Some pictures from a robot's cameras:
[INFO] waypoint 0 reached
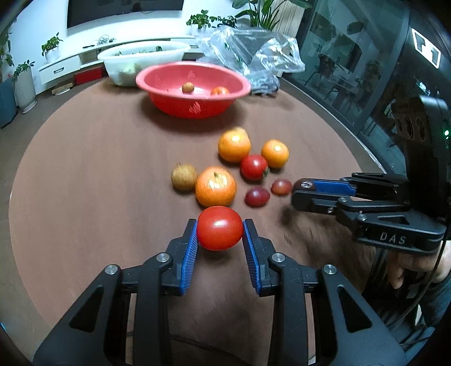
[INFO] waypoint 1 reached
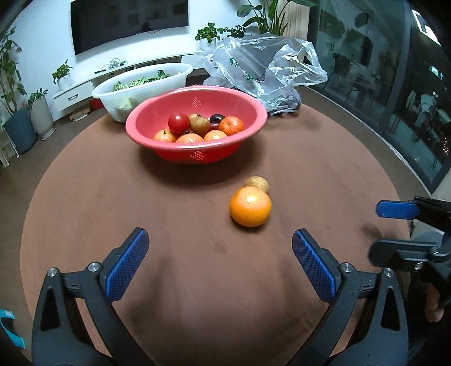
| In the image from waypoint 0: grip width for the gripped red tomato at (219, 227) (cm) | 3.0 |
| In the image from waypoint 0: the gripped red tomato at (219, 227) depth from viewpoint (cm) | 10.6 |
